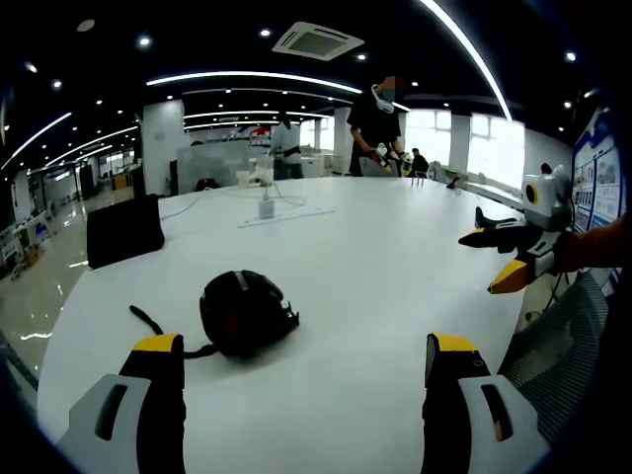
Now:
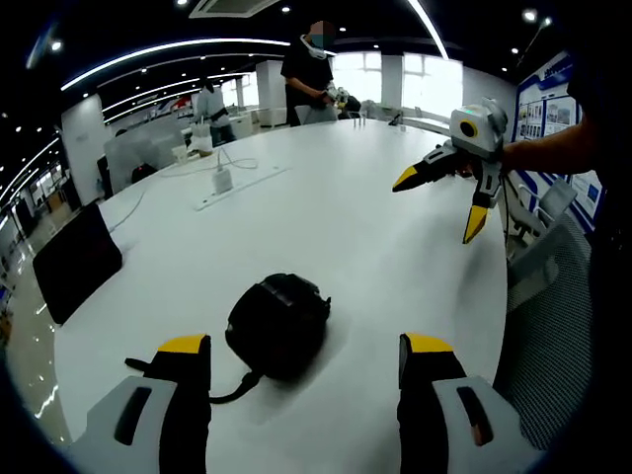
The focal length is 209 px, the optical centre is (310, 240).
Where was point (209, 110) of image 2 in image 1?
[283, 145]
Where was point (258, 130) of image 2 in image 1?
[328, 175]
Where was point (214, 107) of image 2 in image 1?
[289, 143]
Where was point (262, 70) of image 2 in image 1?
[339, 116]
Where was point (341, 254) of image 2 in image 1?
[336, 288]
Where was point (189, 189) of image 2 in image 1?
[239, 209]
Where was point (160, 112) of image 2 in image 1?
[239, 135]
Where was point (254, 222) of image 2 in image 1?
[278, 247]
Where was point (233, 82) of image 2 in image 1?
[312, 123]
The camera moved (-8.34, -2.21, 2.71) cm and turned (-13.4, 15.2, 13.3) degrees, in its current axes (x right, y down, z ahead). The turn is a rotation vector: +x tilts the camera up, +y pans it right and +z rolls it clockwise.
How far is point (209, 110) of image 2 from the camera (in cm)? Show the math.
Match in image 1: (283, 145)
Lens distortion: too large to triangulate
Depth by eye ~ 229.2 cm
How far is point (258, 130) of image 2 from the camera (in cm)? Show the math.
Match in image 1: (328, 175)
Lens distortion: too large to triangulate
Depth by eye ~ 500.8 cm
